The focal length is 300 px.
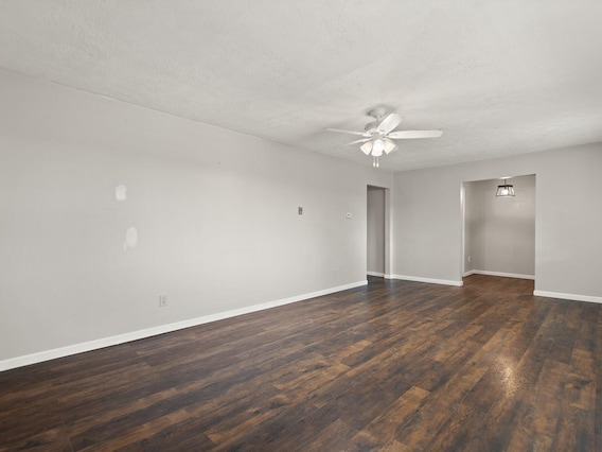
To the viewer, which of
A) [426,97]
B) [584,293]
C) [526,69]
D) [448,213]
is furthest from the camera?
[448,213]

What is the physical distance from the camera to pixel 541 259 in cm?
515

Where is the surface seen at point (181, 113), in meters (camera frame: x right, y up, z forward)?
(-1.39, 1.32, 3.62)

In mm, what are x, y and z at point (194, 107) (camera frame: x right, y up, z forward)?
(-1187, 1325, 3459)

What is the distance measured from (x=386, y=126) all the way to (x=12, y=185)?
11.5ft

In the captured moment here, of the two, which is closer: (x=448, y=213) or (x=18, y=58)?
(x=18, y=58)

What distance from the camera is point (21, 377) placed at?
2.59 meters

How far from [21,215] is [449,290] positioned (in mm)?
6282

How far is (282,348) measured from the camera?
3101 mm

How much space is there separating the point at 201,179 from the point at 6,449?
286cm

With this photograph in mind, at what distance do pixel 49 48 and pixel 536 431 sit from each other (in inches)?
167

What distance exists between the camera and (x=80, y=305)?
3.06 m

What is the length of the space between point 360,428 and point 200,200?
121 inches

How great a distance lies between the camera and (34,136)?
286 cm

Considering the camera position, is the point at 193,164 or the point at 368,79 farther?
the point at 193,164

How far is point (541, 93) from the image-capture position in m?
2.94

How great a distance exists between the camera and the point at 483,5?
1.79 metres

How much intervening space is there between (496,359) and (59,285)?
13.5ft

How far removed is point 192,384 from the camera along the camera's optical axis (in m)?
2.42

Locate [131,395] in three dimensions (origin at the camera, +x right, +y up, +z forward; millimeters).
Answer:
(-1237, -1241, 2287)

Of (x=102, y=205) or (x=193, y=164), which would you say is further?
(x=193, y=164)

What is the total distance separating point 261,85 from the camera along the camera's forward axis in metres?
2.90

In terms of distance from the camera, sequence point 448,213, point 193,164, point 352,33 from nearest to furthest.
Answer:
point 352,33 < point 193,164 < point 448,213
